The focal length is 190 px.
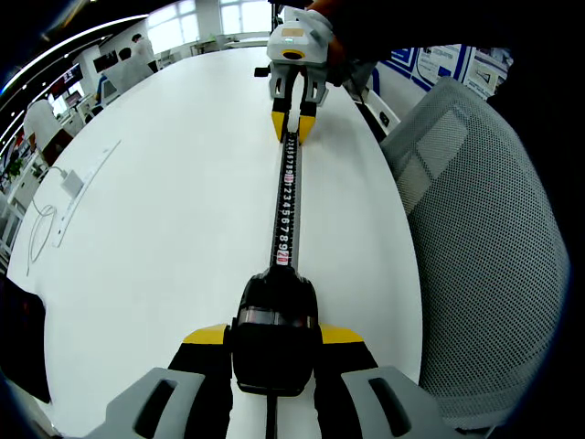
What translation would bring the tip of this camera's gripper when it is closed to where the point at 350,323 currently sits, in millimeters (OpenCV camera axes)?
(61, 26, 43)

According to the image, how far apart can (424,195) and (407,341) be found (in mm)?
196

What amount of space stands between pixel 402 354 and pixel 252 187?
25.6 centimetres

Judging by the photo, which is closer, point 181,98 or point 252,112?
point 252,112

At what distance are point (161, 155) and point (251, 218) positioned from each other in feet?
0.724

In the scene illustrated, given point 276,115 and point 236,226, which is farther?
point 276,115

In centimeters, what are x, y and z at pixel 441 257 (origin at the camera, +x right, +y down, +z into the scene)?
(19.6, 3.2, 17.6)

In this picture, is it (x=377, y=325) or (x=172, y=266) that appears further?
(x=172, y=266)

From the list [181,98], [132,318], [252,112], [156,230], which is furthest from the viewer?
[181,98]

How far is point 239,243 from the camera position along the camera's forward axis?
0.196 metres

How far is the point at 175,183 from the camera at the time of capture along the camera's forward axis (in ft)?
0.781

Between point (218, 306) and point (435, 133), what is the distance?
0.369 m

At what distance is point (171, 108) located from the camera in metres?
0.378

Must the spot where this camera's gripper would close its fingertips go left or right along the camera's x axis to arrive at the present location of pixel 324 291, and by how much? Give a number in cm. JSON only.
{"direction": "right", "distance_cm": 3.7}

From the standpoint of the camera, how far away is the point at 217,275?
7.03 inches

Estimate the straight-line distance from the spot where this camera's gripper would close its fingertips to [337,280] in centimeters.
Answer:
8.2

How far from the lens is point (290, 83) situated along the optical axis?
0.227m

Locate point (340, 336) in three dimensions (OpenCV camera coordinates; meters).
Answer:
(0.030, 0.053, 0.086)

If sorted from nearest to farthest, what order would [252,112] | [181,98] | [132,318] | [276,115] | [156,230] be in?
1. [132,318]
2. [156,230]
3. [276,115]
4. [252,112]
5. [181,98]

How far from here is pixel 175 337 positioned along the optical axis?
14.6 cm

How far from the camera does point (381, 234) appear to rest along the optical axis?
20.5cm

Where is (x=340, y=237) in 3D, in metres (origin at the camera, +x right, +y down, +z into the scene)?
(0.063, 0.006, 0.202)

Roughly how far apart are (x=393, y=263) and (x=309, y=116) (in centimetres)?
22.1

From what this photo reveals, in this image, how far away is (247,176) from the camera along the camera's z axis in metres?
0.243

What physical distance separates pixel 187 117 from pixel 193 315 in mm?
394

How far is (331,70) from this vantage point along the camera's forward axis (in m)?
0.201

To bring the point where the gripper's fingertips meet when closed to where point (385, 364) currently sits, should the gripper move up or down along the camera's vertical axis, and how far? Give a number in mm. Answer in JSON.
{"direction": "down", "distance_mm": 70}
